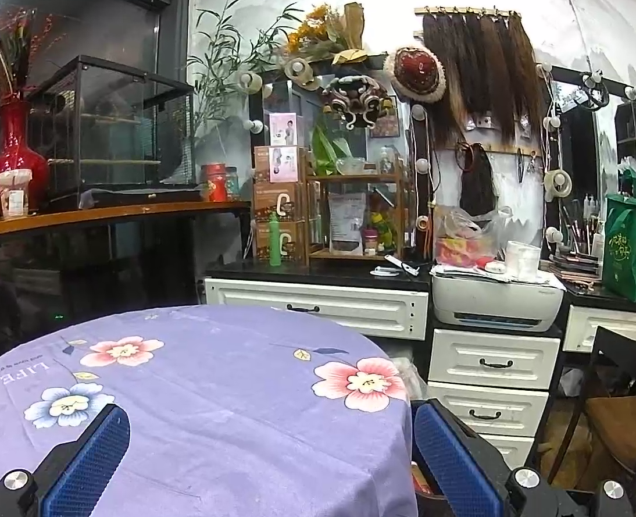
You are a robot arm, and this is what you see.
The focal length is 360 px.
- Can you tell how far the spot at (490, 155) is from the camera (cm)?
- 127.4 cm
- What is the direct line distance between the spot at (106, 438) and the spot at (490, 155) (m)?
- 1.491 m
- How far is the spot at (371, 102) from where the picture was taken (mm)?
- 1262 mm
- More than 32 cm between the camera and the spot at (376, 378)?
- Yes
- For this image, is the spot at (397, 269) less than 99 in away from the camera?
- Yes
